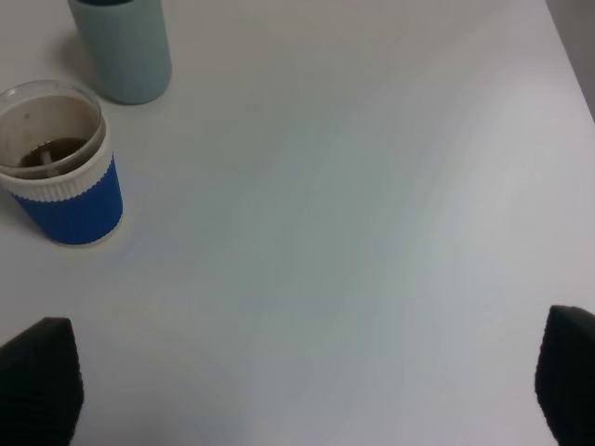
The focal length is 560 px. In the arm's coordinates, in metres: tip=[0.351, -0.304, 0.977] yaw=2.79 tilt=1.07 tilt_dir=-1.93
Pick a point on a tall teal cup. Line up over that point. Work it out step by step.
Tall teal cup: at (125, 37)
Where the gripper would land: below the picture
Offset right in the picture ≈ -0.123 m
Offset up in the picture ≈ 0.306 m
Picture right, in the arm's axes = (cos(yaw), sin(yaw)) = (cos(2.79), sin(2.79)) = (-0.939, 0.344)
Picture up, in the arm's axes = (-sin(yaw), cos(yaw)) = (-0.344, -0.939)
Move = offset right · picture right + offset up · picture up = -0.123 · (-0.939, 0.344) + 0.306 · (-0.344, -0.939) = (0.010, -0.330) m
New position = tip + move = (0.351, -0.304) + (0.010, -0.330) = (0.361, -0.634) m
Distance to move = √(0.010² + (-0.330)²) = 0.330 m
Already lined up (within 0.02 m)? 0.330 ≥ 0.02, so no
